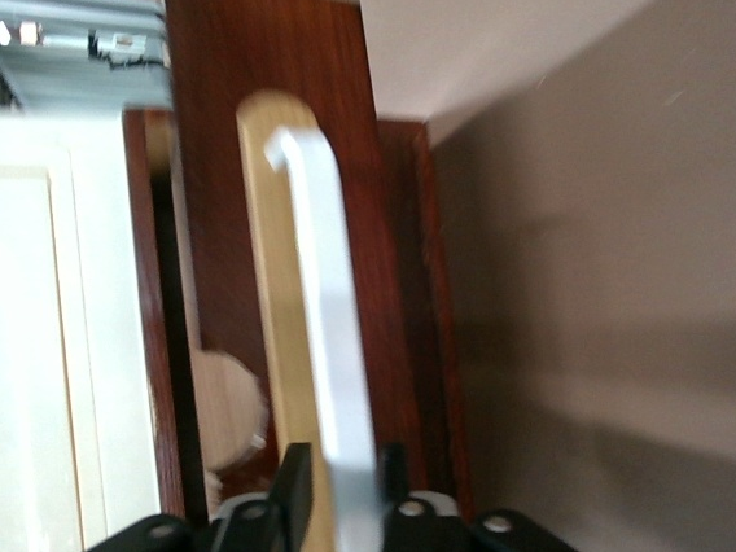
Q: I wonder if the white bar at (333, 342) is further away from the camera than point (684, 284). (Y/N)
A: N
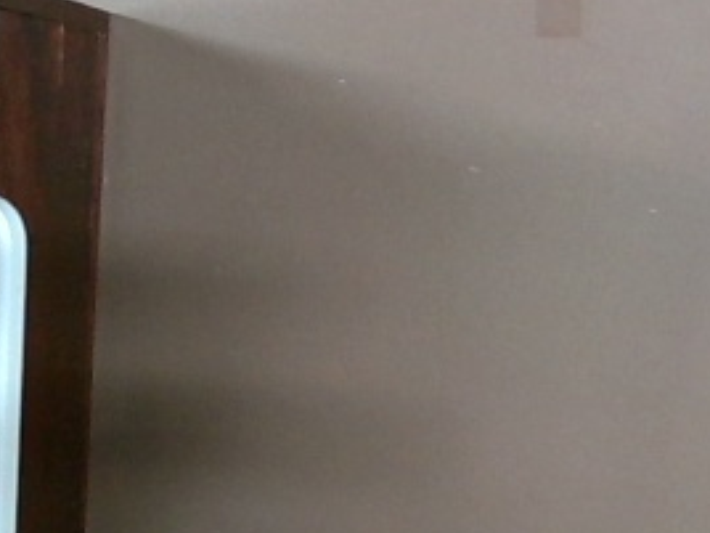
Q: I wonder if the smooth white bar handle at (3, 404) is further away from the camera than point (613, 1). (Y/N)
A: N
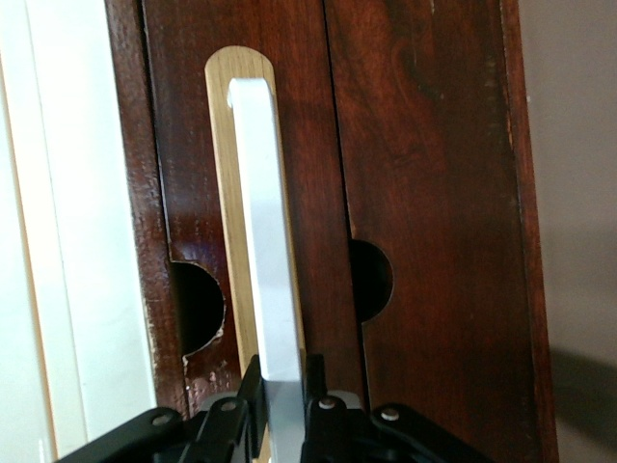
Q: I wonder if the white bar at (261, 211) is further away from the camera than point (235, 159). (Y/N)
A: N
